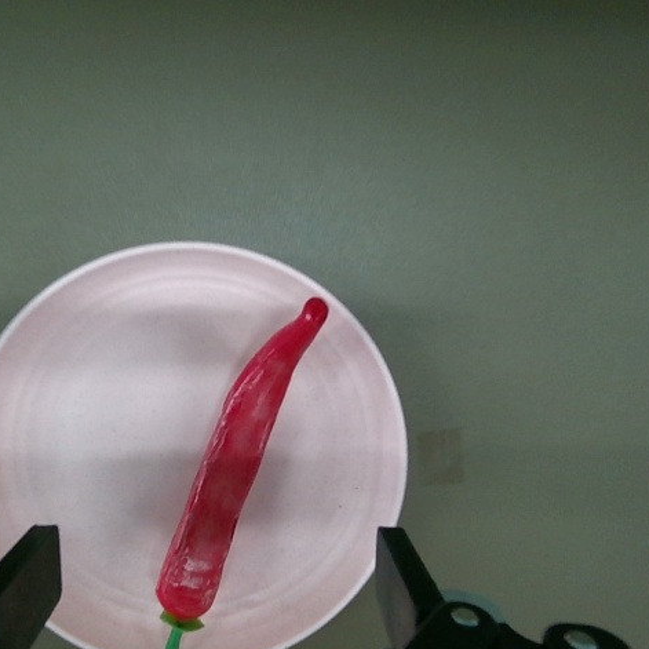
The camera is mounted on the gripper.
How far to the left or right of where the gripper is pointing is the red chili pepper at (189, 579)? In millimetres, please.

Left 19mm

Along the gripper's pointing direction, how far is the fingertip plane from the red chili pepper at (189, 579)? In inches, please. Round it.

About 3in

